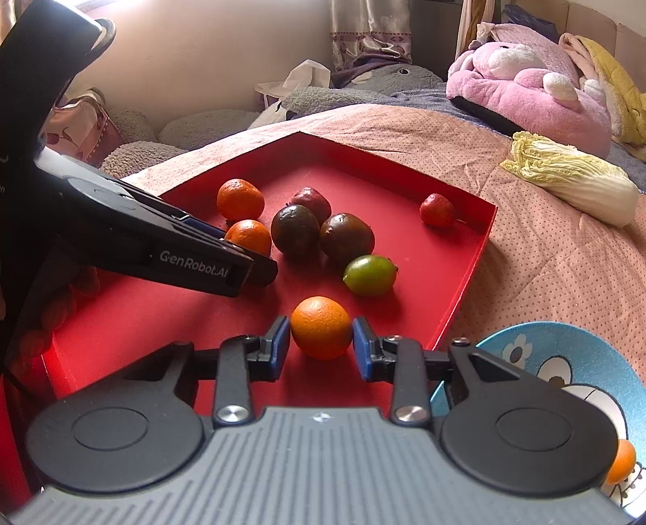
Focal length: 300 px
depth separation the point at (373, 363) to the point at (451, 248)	14 centimetres
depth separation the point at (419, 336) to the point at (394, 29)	94 centimetres
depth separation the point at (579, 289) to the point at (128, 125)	58 centimetres
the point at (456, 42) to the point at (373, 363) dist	168 centimetres
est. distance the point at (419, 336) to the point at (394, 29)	149 centimetres
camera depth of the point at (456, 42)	116 centimetres
